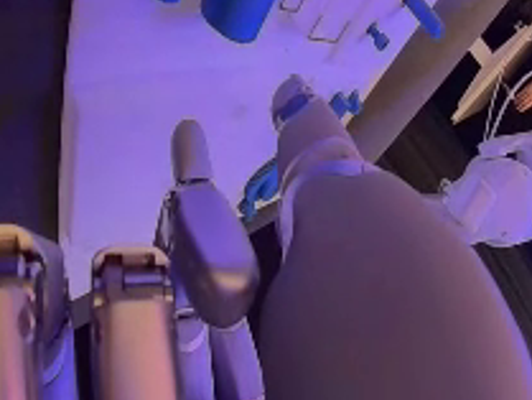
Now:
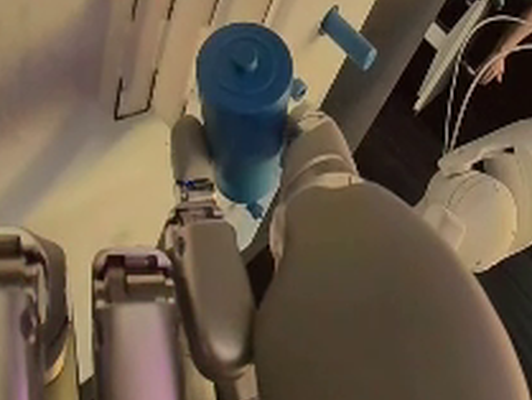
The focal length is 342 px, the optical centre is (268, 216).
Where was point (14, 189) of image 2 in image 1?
[198, 31]
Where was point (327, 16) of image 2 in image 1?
out of view
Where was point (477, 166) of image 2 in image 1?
[510, 155]
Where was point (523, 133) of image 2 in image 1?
out of view
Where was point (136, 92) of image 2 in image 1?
out of view
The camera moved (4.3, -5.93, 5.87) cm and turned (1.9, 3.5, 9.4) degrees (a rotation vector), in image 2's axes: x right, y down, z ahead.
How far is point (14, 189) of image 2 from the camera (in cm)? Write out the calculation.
In image 1: (198, 31)
Lens distortion: too large to triangulate
Estimated depth ≈ 11.9 cm
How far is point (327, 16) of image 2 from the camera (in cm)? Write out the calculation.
In image 1: out of view, so can't triangulate
Estimated depth ≈ 22.8 cm
